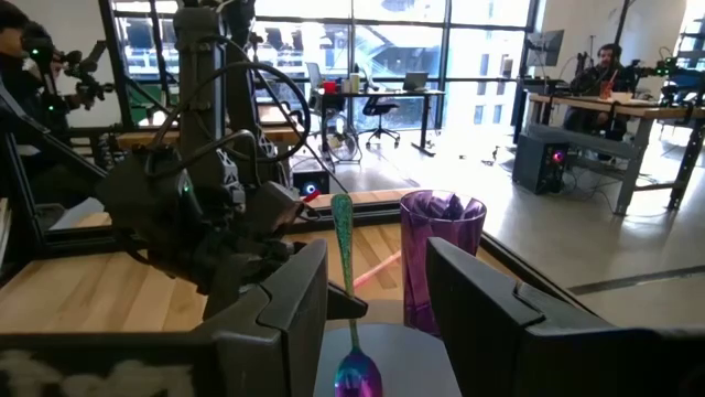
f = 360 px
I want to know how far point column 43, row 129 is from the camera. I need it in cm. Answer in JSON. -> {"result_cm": 51}
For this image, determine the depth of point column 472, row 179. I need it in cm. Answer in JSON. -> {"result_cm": 368}
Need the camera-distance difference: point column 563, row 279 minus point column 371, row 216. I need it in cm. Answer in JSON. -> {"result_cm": 135}
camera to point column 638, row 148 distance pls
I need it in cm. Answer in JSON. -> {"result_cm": 279}
